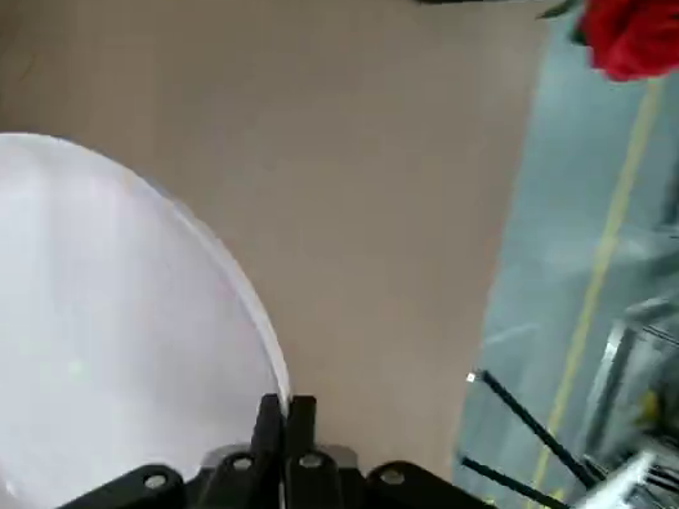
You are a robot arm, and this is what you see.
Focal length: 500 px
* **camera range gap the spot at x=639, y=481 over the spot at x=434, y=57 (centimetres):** 139.8
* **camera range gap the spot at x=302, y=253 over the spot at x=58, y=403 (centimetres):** 40.5
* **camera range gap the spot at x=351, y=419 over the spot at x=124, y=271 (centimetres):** 59.5
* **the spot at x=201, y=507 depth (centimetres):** 9.0
